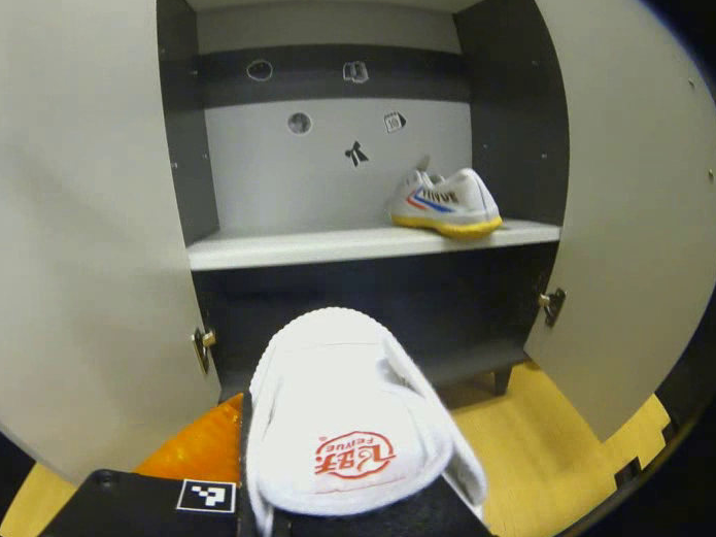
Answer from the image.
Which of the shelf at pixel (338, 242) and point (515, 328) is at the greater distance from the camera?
I think point (515, 328).
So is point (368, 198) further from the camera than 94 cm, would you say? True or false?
false
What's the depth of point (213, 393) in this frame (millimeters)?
It's roughly 321 mm from the lens.
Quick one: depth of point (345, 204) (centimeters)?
Roughly 55.6 cm.
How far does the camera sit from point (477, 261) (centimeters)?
I'd estimate 56.2 cm.
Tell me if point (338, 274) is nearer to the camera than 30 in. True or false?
true
